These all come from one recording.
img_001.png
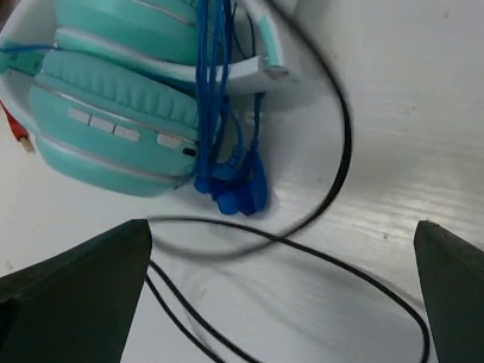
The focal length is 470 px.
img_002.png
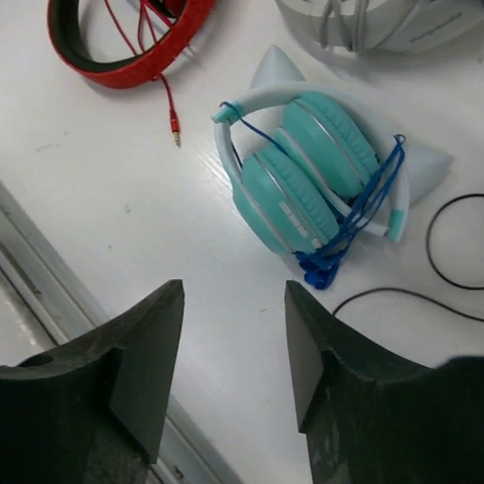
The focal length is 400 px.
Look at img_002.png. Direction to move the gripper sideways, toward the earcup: right.
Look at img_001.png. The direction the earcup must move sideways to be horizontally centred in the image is right.
